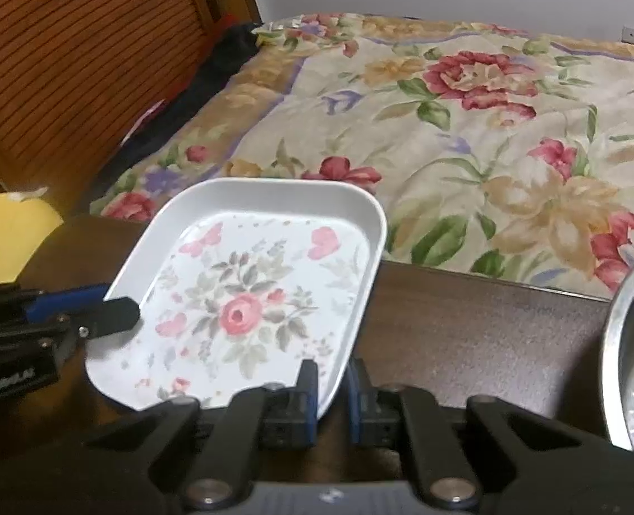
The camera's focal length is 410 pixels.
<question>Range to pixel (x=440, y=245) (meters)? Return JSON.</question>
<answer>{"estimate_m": 0.513}</answer>
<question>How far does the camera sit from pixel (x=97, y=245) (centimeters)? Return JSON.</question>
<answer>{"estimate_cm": 26.5}</answer>
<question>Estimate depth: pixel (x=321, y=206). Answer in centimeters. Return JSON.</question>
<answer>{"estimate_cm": 19.5}</answer>
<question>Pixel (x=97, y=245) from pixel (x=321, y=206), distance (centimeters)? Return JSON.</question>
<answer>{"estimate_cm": 17.6}</answer>
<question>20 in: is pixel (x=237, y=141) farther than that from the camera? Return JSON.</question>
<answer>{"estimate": true}</answer>
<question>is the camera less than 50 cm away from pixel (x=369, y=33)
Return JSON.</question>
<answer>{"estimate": false}</answer>
